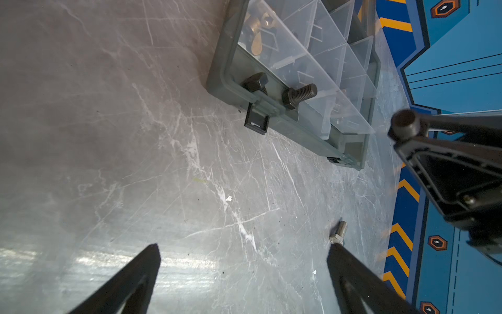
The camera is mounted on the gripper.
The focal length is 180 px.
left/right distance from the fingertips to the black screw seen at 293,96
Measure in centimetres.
6.8 to the right
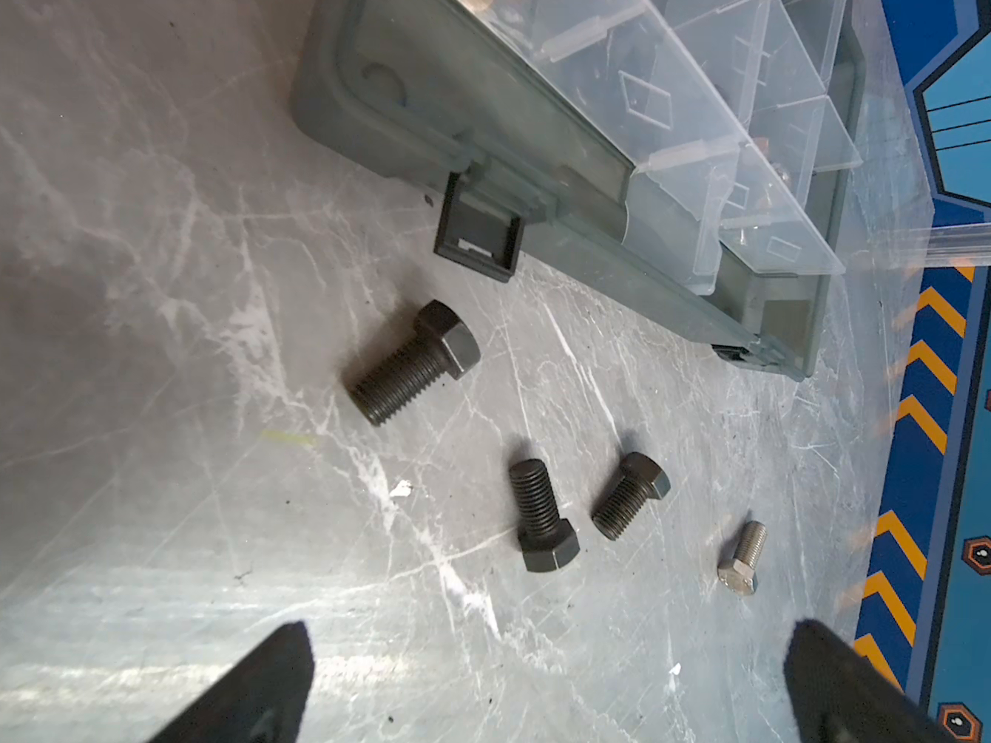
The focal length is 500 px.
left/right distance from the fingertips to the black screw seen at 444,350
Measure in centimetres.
3.3 to the left
